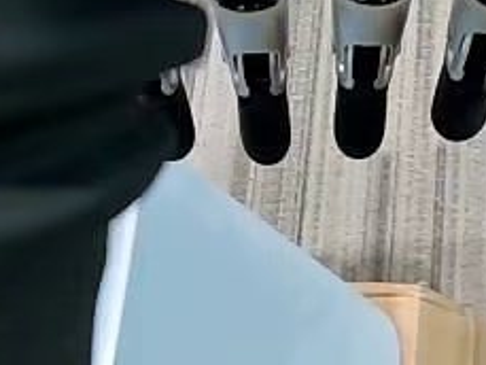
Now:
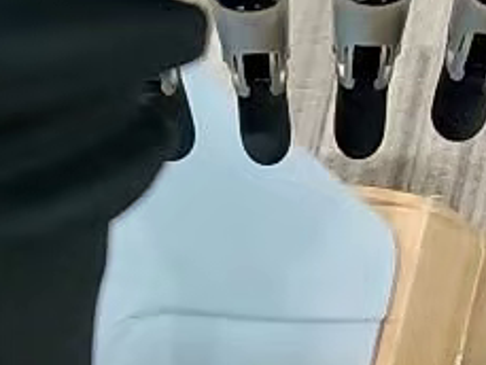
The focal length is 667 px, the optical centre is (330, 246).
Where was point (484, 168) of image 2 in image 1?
[457, 253]
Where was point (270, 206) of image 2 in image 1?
[279, 298]
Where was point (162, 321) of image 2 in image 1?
out of view
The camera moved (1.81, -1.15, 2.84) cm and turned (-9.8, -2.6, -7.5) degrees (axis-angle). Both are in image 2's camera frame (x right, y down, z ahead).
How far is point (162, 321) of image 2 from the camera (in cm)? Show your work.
Same point in image 1: out of view, so can't triangulate
Depth by eye ≈ 22.7 cm
